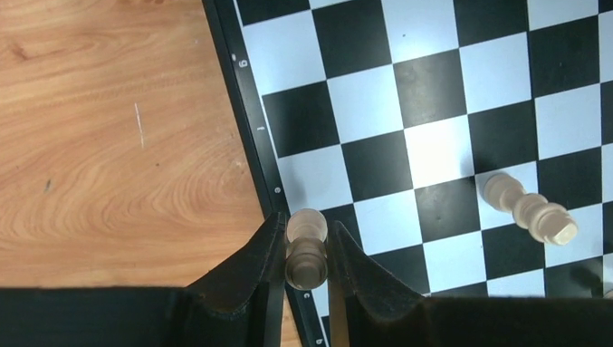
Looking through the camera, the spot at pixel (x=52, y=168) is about 21 centimeters away.
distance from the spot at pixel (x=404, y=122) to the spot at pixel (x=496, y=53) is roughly 5 centimeters
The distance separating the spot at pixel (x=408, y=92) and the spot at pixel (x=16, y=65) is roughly 20 centimeters.
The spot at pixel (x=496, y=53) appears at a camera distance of 18 centimeters.
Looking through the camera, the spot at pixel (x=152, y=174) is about 21 centimeters away.
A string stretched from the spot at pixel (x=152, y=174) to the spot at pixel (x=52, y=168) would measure 5 centimeters.
